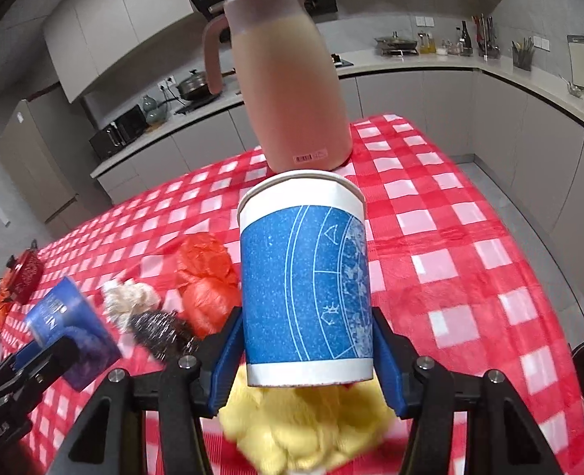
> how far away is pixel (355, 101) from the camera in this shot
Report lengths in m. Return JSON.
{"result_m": 1.339}
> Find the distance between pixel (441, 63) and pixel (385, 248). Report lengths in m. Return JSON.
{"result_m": 1.658}
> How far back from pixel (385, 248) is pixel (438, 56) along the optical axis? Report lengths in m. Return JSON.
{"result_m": 1.003}
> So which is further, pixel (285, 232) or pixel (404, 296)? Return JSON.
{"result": "pixel (404, 296)"}
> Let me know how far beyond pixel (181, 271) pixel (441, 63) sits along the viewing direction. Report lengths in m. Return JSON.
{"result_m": 0.916}
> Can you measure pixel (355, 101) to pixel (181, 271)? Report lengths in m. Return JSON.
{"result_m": 1.499}
